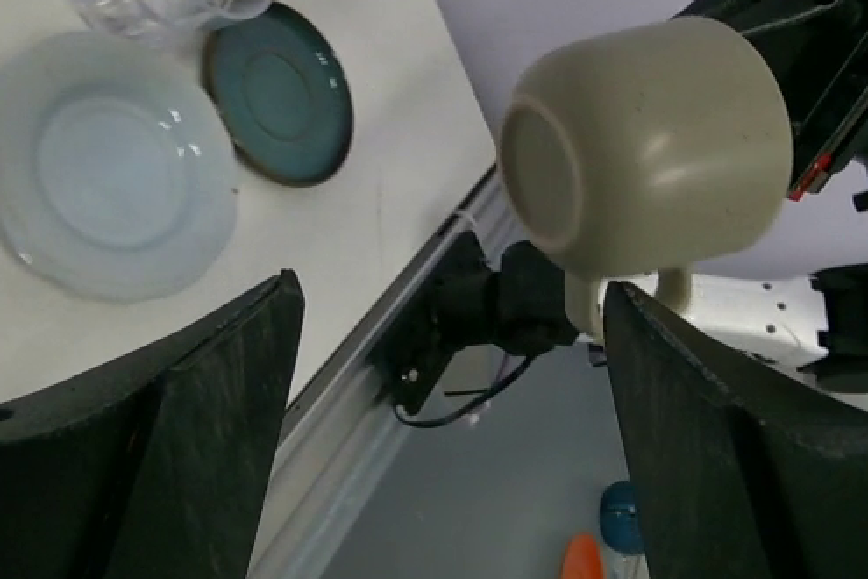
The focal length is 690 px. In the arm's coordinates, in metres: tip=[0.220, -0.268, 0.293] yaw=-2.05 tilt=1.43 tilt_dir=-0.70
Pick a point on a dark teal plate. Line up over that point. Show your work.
Dark teal plate: pixel (276, 83)
Going straight down, the gripper lands: left of the image
Gap right in the image ~ 0.156 m
Gap up in the image ~ 0.247 m
Image right, in the arm's axes = (cos(yaw), sin(yaw)) = (cos(-2.05), sin(-2.05)) = (-0.461, -0.887)
Image up, in the arm's axes = (-sin(yaw), cos(yaw)) = (0.887, -0.461)
Move = gap right * image right + gap up * image up = 0.156 * (-0.461, -0.887) + 0.247 * (0.887, -0.461) = (0.147, -0.252) m
New position = tip + move = (0.220, -0.268) + (0.147, -0.252) = (0.367, -0.520) m
Length of the move = sqrt(0.147**2 + (-0.252)**2) = 0.292 m
Lined up to begin with (within 0.02 m)? 0.292 >= 0.02, so no
